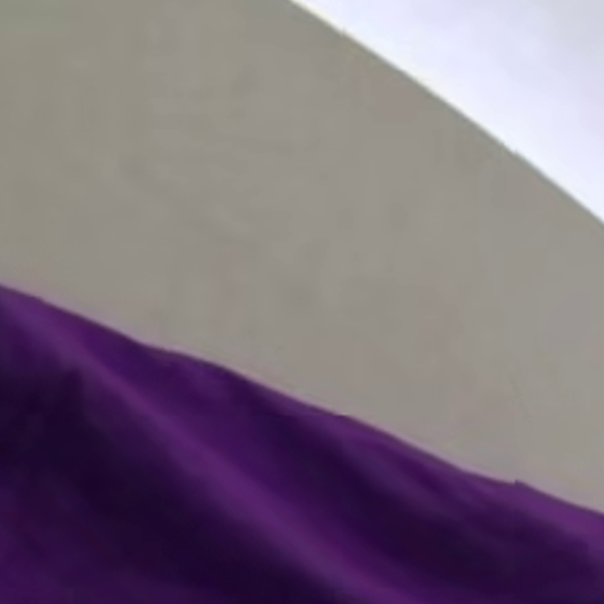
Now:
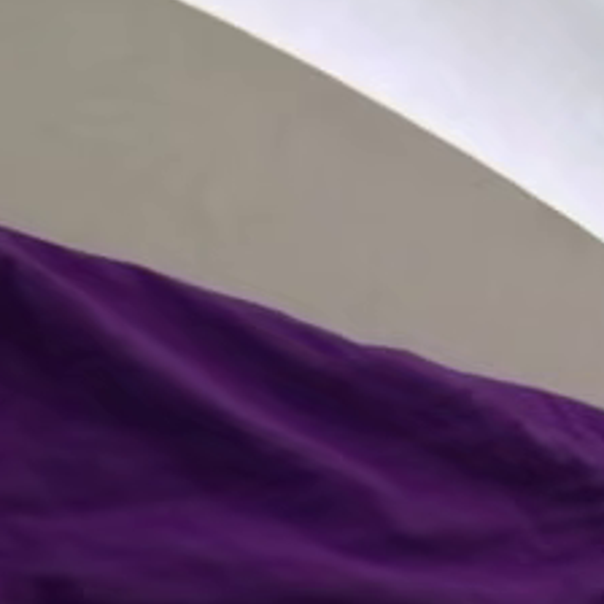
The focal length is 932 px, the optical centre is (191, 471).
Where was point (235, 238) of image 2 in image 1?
[344, 327]
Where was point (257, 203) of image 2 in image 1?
[372, 282]
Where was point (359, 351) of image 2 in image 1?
[471, 489]
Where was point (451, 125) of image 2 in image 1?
[584, 178]
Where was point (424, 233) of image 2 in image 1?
[552, 325]
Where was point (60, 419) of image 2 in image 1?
[114, 571]
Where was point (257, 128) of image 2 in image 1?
[380, 182]
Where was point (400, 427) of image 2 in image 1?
[504, 582]
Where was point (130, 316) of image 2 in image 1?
[212, 440]
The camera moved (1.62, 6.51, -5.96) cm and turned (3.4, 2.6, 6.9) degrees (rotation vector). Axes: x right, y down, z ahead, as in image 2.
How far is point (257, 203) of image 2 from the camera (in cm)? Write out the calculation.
Match in image 1: (372, 282)
Lens distortion: too large to triangulate
Estimated depth ≈ 42.3 cm
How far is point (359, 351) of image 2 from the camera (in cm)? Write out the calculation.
Match in image 1: (471, 489)
Lens distortion: too large to triangulate
Estimated depth ≈ 38.4 cm
